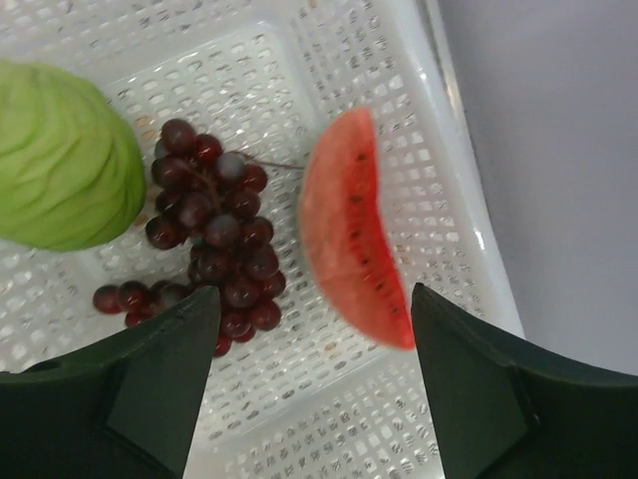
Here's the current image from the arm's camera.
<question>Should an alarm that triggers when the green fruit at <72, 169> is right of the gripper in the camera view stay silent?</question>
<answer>yes</answer>
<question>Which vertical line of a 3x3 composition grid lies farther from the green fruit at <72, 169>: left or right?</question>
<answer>right</answer>
